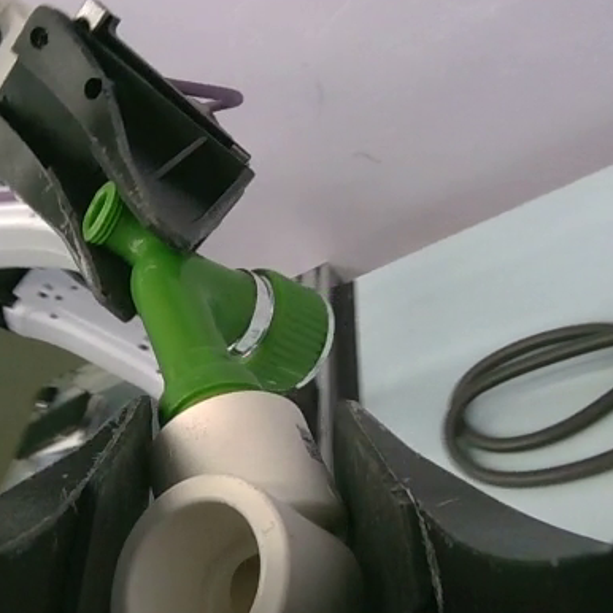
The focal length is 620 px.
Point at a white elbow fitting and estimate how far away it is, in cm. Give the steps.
Location: (235, 605)
Opposite edges: (123, 552), (350, 552)
Size in the image = 350 − 123 = 227 px
Actual size ≈ 3.8 cm
Depth = focal length × actual size ÷ size in the image = 620 × 3.8 ÷ 227 = 10.4 cm
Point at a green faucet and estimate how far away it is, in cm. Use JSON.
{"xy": [235, 319], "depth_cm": 18.9}
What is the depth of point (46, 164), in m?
0.236
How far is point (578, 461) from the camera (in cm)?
46.4
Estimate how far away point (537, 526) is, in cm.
7.4
